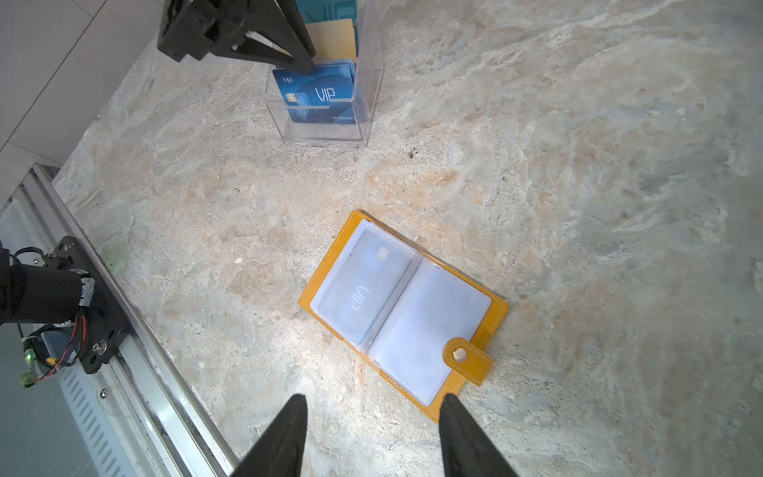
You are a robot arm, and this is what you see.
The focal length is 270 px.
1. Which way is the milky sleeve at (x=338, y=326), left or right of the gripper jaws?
Left.
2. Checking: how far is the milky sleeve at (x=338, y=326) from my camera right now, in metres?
0.244 meters.
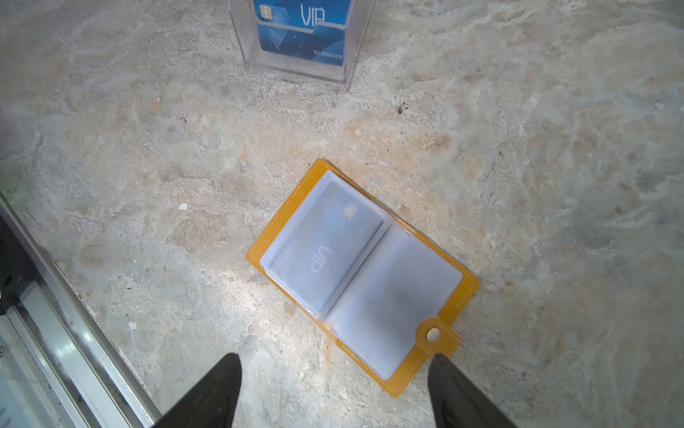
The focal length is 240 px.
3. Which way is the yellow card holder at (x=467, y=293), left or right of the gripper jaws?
Right.
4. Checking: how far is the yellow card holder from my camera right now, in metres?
0.180 meters.
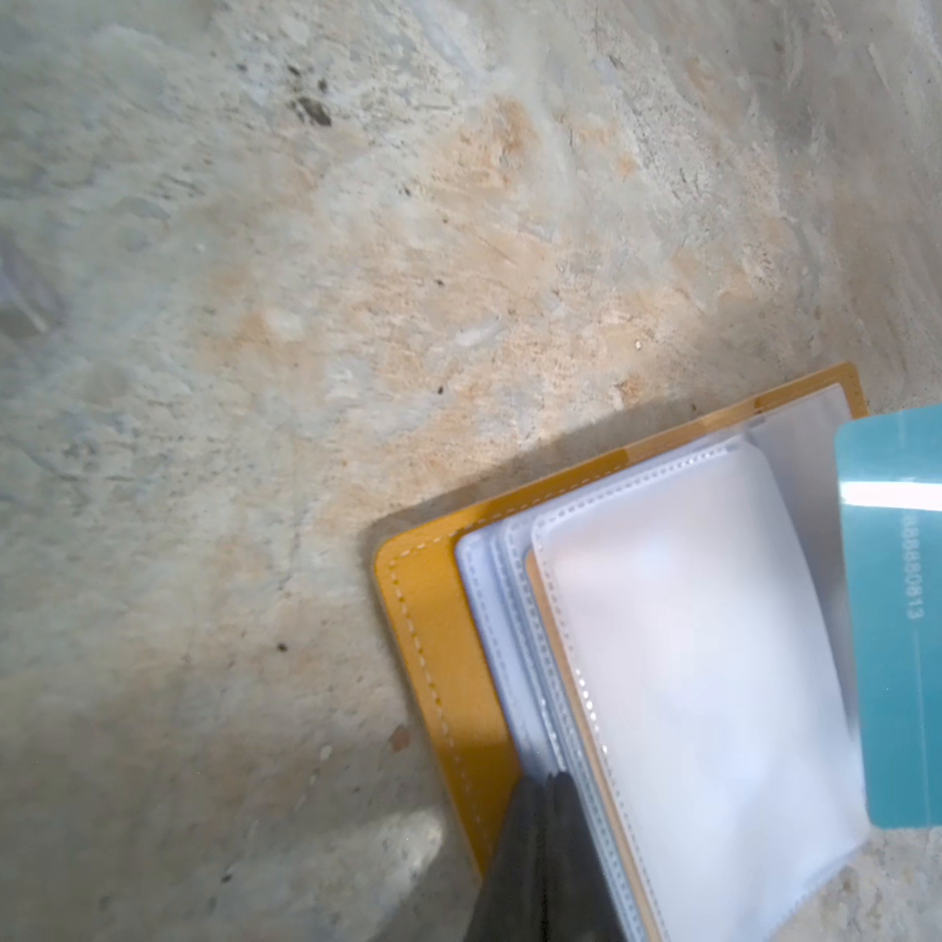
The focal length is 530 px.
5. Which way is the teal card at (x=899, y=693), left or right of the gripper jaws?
Right.
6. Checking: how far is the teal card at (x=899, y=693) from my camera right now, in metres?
0.106 meters.
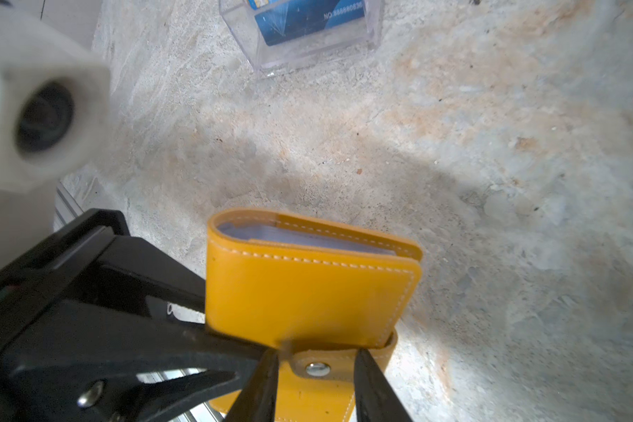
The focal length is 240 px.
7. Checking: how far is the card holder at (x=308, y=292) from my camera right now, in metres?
0.081 meters.
